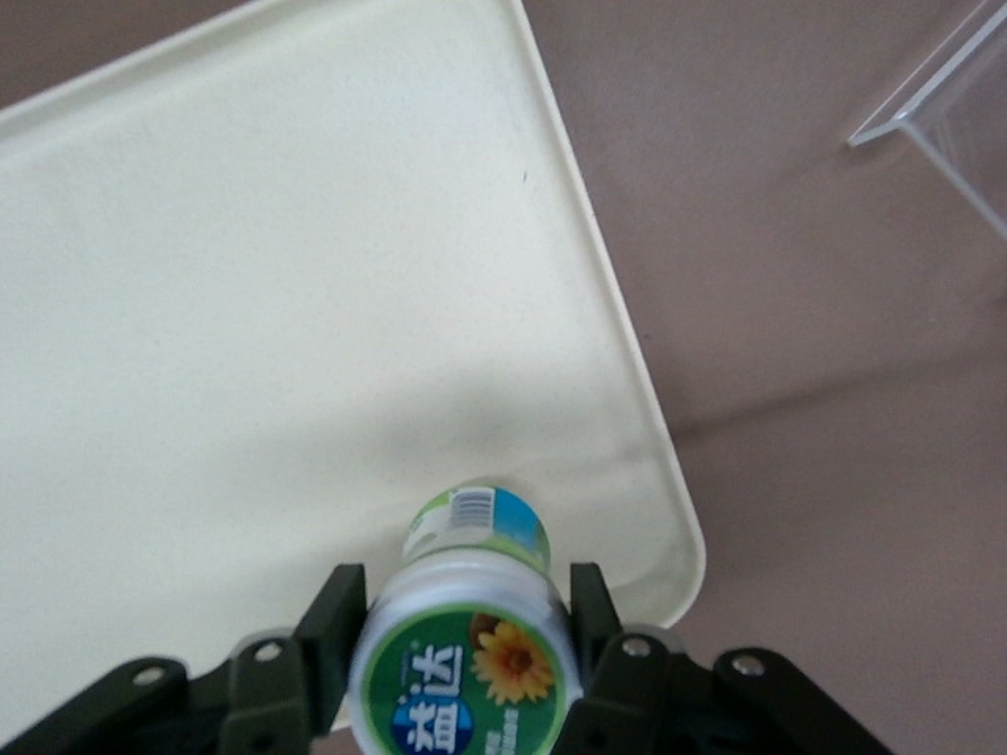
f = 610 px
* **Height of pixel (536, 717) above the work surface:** 107 millimeters
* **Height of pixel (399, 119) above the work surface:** 0 millimeters
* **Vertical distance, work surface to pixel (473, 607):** 106 millimeters
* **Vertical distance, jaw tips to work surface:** 86 millimeters
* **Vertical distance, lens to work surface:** 232 millimeters
